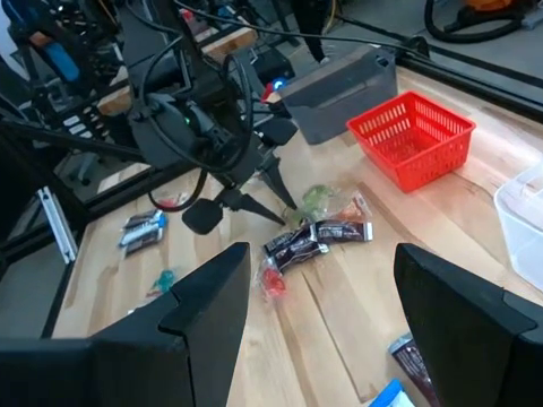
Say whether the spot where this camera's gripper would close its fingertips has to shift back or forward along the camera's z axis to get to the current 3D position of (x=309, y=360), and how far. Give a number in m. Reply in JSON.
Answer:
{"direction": "forward", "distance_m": 0.237}

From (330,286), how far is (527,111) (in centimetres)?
35.1

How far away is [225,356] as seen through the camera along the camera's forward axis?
0.081m

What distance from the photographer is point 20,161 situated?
0.680 m

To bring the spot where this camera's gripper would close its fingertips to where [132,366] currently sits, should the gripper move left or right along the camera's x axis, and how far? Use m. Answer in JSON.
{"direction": "left", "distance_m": 0.034}

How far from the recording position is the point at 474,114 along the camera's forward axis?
0.510 meters

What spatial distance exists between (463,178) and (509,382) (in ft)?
1.391

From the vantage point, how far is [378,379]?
0.999 ft

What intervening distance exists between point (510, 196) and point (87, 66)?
5.880 feet

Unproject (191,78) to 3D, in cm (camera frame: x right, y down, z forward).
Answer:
(-8.6, -13.6, 40.4)

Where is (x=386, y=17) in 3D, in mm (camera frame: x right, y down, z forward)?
(1060, -1717, 3289)

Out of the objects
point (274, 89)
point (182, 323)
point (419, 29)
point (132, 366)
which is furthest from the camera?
point (419, 29)

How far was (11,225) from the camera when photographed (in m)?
3.210

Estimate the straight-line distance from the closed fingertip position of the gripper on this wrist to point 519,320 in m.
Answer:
0.053

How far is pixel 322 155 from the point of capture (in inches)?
23.58

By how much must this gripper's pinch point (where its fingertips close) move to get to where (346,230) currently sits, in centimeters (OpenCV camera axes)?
(7.2, 1.4, 32.6)

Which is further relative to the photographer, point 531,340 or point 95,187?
point 95,187

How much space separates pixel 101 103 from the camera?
1.551 metres

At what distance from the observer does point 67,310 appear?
572 millimetres

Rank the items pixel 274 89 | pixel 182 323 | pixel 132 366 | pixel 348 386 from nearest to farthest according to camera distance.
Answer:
pixel 132 366
pixel 182 323
pixel 348 386
pixel 274 89

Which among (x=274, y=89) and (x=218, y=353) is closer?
(x=218, y=353)

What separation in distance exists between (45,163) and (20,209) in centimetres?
306.1

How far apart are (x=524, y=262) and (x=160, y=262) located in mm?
468

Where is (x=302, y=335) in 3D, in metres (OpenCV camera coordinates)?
(0.032, 0.132, 0.368)

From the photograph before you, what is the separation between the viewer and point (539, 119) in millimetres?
442

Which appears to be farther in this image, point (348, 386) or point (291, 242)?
point (291, 242)

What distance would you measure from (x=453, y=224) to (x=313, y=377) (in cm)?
21.6
